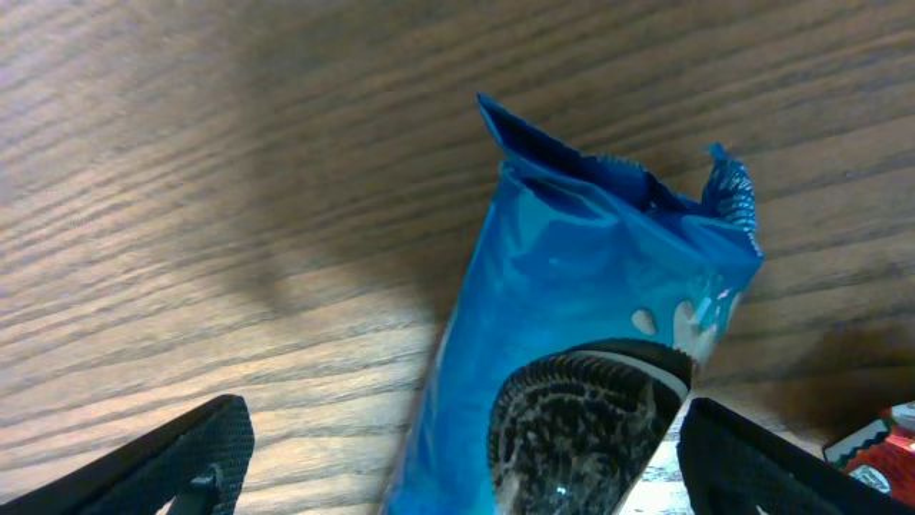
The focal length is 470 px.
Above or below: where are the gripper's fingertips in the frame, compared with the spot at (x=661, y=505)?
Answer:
In the frame, the gripper's fingertips are above the spot at (x=661, y=505).
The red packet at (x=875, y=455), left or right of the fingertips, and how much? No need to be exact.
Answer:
Compared with the fingertips, the red packet at (x=875, y=455) sits off to the side by 8 centimeters to the right.
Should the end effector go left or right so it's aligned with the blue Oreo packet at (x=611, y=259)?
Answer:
Compared with the jaws, the blue Oreo packet at (x=611, y=259) is off to the right.
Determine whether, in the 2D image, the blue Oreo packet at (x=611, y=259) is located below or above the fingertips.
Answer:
In the 2D image, the blue Oreo packet at (x=611, y=259) is above the fingertips.
